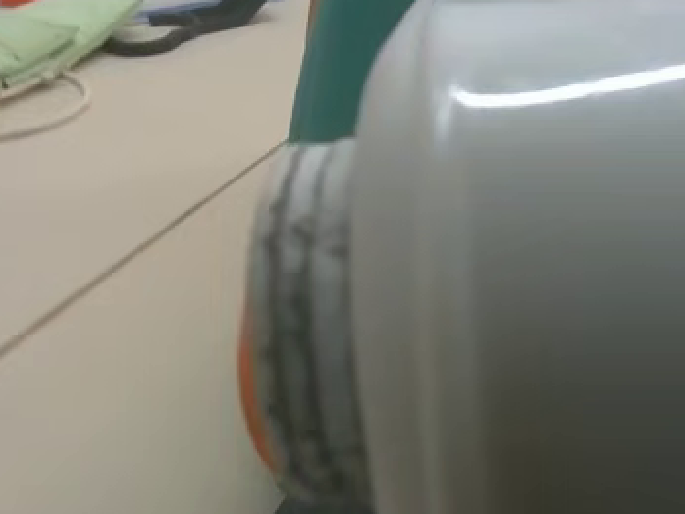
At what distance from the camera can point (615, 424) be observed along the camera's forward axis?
6.8 centimetres

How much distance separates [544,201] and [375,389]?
25 mm

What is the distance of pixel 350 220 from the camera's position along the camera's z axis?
8.4cm

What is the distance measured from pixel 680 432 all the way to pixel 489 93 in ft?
0.131

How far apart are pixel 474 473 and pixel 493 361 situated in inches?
0.43

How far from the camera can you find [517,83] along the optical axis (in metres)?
0.083

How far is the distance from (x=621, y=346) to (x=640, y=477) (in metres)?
0.013

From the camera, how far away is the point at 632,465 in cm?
6.8

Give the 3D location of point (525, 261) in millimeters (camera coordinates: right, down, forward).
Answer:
(17, 0, 72)

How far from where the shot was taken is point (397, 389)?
7.6 cm

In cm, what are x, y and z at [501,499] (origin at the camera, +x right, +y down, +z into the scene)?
(1.5, 2.3, 7.1)

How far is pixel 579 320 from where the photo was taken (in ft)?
0.228

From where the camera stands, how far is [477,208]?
7.4cm

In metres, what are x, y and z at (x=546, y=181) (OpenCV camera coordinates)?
(0.020, -0.007, 0.074)

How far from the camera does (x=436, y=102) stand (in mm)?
83

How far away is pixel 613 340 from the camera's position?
69mm
